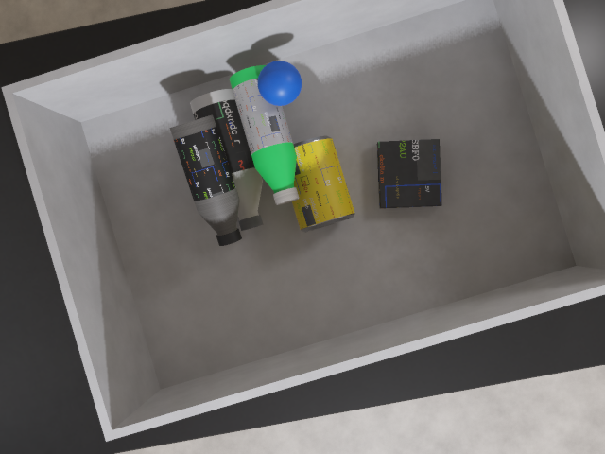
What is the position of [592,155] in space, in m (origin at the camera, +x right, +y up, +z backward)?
(0.313, 0.077, -0.826)

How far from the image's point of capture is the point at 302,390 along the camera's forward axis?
103.2cm

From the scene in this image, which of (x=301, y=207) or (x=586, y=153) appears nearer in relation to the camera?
(x=586, y=153)

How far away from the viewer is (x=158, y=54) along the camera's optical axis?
85.2 centimetres

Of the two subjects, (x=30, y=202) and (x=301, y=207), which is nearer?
(x=301, y=207)

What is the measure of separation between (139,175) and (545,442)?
3.669ft

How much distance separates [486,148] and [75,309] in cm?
56.1

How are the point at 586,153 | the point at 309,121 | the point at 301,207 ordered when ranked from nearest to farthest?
the point at 586,153
the point at 301,207
the point at 309,121

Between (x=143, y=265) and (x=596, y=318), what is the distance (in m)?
0.609

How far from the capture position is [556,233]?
101.2cm

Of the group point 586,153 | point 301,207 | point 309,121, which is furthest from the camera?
point 309,121

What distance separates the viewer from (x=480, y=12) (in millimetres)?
1020

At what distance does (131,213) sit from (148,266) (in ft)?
0.249

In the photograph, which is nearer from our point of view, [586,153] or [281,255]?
[586,153]

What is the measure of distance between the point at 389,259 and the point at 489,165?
182 millimetres

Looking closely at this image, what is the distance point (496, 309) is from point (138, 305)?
480mm

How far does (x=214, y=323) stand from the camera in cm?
103.6

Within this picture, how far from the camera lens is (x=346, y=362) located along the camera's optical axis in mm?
810

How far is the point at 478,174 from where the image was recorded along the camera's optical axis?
40.09 inches

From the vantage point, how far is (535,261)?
3.324 ft

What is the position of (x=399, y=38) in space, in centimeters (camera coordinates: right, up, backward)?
(13.0, 25.3, -102.6)

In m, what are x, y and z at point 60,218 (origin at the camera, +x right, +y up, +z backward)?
(-0.272, 0.009, -0.860)

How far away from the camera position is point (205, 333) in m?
1.037
